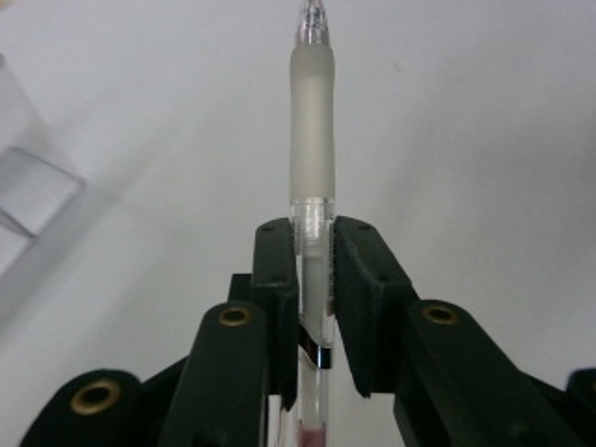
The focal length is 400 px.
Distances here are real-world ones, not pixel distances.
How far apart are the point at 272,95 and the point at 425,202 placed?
0.392ft

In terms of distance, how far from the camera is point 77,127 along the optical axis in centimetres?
24.3

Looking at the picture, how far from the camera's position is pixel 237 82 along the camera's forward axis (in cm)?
27.0

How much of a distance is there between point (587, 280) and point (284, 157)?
178mm

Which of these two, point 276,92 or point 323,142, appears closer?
point 323,142

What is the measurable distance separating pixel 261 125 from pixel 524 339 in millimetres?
186

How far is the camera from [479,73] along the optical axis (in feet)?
0.95

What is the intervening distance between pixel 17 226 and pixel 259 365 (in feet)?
0.67

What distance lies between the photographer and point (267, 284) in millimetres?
74

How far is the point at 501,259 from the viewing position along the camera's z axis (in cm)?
22.1

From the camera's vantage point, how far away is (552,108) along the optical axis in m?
0.28

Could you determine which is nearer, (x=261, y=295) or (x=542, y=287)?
(x=261, y=295)

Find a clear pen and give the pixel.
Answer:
[311,168]

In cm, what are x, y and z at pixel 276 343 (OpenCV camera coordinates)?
(-0.4, 2.2, 7.4)

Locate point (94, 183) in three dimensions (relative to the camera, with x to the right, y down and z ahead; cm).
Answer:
(-11.7, -2.3, 22.5)

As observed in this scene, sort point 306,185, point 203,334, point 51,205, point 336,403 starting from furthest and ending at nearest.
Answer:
point 51,205 > point 336,403 > point 306,185 > point 203,334

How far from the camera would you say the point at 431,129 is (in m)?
0.26

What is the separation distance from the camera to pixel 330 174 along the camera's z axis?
89 mm
